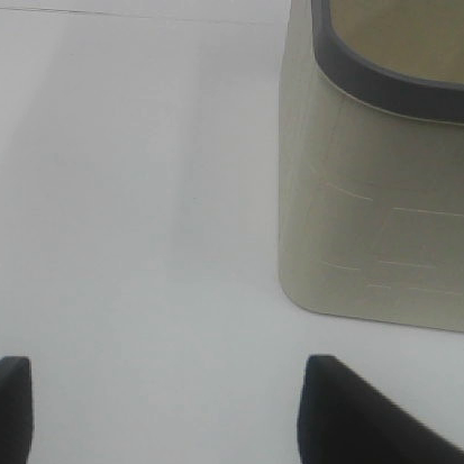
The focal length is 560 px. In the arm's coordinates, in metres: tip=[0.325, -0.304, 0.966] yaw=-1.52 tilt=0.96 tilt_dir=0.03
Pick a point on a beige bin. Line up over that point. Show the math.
Beige bin: pixel (402, 215)
Going straight down, the gripper lands: below the image
Error right in the image ≈ 0.148 m
Error up in the image ≈ 0.160 m
Image right, in the arm's axes = (cos(yaw), sin(yaw)) = (cos(-1.52), sin(-1.52)) = (0.051, -0.999)
Image up, in the arm's axes = (-sin(yaw), cos(yaw)) = (0.999, 0.051)
Move = error right * image right + error up * image up = 0.148 * (0.051, -0.999) + 0.160 * (0.999, 0.051) = (0.167, -0.140) m
New position = tip + move = (0.325, -0.304) + (0.167, -0.140) = (0.492, -0.444) m
Distance to move = sqrt(0.167^2 + (-0.140)^2) = 0.218 m
Lined up before the move (within 0.02 m)? 0.218 >= 0.02, so no
